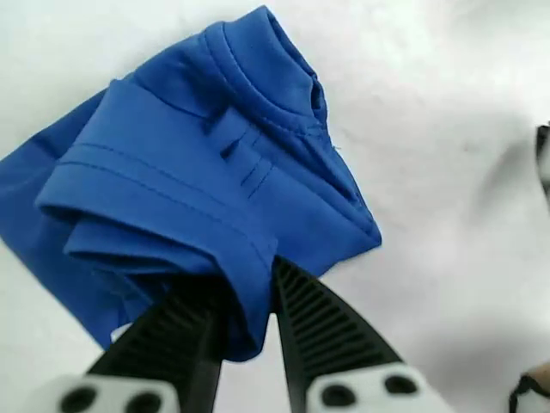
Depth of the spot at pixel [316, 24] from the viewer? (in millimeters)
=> approx. 176 millimeters
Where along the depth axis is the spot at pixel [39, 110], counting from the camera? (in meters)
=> approx. 0.188 meters
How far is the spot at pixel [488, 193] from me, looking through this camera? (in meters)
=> approx. 0.197 meters
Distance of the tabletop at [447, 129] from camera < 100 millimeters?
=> nope
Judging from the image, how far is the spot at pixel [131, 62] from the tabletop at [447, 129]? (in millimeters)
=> approx. 153 millimeters
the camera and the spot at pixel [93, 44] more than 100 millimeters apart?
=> yep
